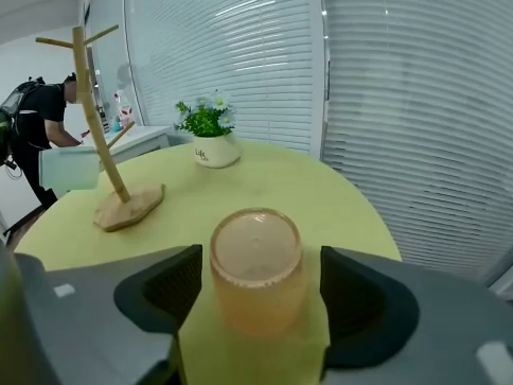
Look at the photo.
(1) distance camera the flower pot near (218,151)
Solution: 37.1cm
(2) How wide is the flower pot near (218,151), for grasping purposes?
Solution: 7.1cm
